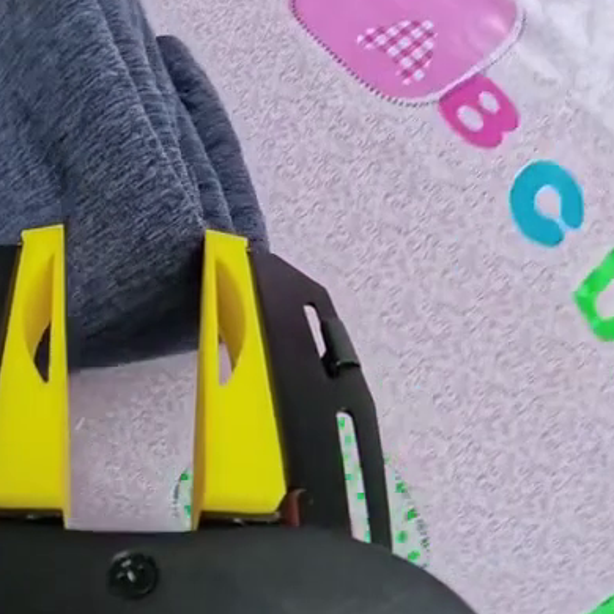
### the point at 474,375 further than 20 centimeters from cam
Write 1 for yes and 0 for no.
1

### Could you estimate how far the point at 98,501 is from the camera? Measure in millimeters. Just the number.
348

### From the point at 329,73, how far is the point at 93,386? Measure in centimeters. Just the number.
33.5

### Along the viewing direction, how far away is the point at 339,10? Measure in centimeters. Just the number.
33.2

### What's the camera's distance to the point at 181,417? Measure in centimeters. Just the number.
34.0

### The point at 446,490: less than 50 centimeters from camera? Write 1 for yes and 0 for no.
1

